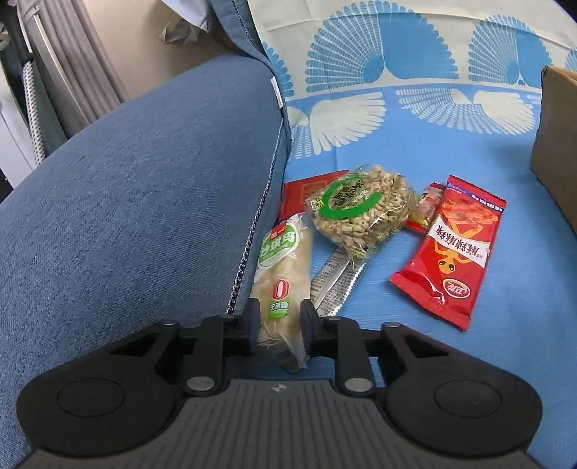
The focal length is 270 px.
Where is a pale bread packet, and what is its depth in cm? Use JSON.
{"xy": [283, 267], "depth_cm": 18.3}
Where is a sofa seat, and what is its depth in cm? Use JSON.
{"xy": [505, 274], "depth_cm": 14.7}
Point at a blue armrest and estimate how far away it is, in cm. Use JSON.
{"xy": [125, 188], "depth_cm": 11.2}
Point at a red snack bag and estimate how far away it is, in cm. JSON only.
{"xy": [447, 253], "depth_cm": 16.9}
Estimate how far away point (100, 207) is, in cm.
9.9
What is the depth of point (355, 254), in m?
0.18
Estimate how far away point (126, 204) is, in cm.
10.9
